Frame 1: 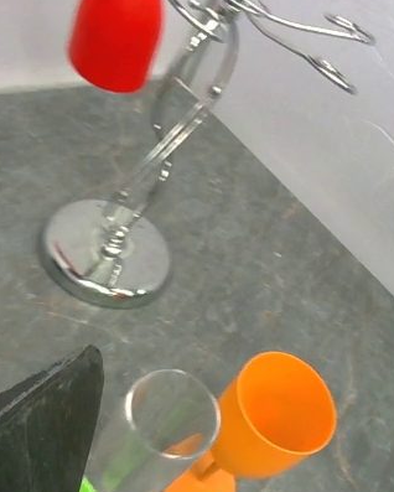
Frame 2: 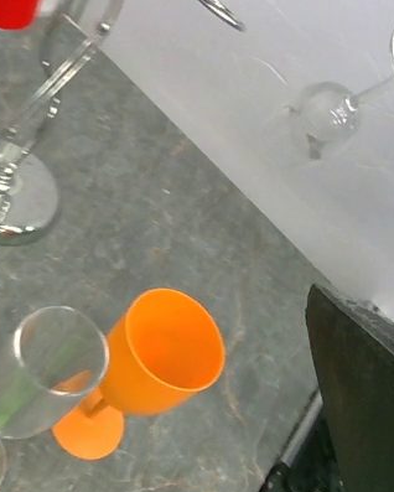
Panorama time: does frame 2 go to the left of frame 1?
No.

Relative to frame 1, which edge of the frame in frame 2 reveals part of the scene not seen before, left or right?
Right.

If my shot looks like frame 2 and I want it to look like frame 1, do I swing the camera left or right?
Left.

